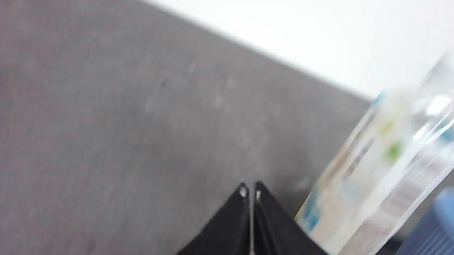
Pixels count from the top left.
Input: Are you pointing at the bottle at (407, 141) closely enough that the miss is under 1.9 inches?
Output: No
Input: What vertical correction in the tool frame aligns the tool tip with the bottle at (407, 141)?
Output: You'd move 1.0 inches down.
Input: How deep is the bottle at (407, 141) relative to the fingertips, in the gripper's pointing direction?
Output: 3.6 inches along the approach axis.
